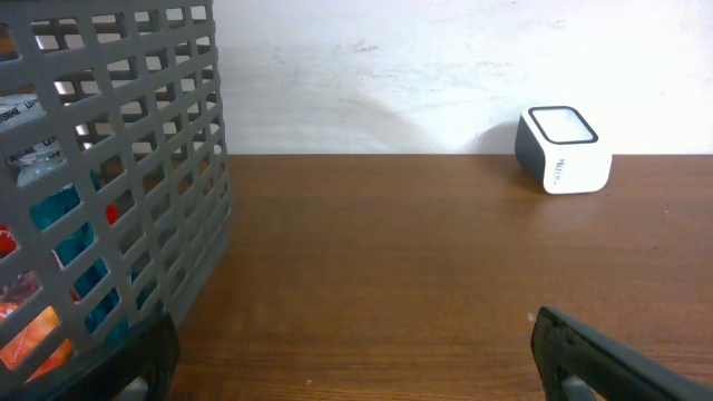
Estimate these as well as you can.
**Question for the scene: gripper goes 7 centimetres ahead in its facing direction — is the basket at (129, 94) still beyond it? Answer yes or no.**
Yes.

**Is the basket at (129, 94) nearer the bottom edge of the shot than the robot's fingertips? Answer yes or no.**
No.

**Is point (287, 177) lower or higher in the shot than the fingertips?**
Higher.

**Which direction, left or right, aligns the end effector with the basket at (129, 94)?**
left

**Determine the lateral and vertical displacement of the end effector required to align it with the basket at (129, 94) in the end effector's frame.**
Left: 12.1 centimetres and up: 4.0 centimetres.

